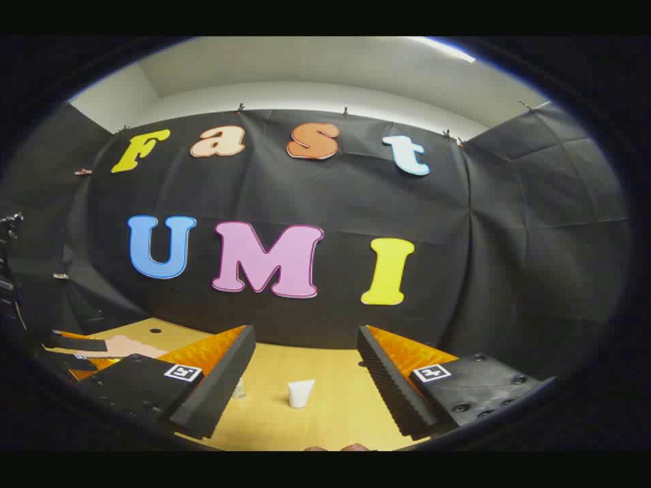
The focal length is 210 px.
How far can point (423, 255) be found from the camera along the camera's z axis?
0.72 meters

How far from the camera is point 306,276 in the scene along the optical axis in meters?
0.69

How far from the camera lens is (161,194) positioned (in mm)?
616

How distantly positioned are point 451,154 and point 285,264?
95.9 cm

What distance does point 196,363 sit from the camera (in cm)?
6.9

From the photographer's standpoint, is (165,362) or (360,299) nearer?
(165,362)

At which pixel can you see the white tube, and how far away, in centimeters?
(300, 393), 32.4 centimeters

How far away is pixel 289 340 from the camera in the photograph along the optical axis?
696mm

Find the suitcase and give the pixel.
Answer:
(133, 347)

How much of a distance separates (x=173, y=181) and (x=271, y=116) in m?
0.52

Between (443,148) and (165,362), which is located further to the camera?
(443,148)

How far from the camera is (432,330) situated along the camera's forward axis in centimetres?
74.2

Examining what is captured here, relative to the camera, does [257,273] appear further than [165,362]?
Yes

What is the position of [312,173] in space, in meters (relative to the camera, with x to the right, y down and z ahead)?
(-0.039, -0.286, 0.694)

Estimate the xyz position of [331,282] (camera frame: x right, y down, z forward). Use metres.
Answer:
(0.023, 0.148, 0.699)

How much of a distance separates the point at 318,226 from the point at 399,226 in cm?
29.7

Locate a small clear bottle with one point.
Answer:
[239, 388]

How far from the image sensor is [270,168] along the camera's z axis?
26.69 inches

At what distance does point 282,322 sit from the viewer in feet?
2.26

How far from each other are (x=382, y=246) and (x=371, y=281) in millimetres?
147
